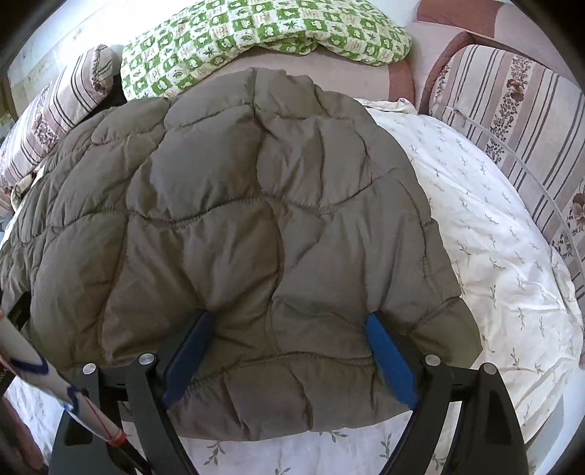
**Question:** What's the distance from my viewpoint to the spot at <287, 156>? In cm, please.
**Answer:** 14.2 cm

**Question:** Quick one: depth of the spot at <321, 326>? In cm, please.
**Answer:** 10.6 cm

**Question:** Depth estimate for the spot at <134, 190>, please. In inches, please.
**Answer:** 4.6 in

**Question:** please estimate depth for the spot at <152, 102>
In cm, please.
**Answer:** 17.9 cm

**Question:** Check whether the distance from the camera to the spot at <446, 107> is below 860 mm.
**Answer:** Yes

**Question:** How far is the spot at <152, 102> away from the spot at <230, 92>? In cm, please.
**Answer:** 10.5 cm

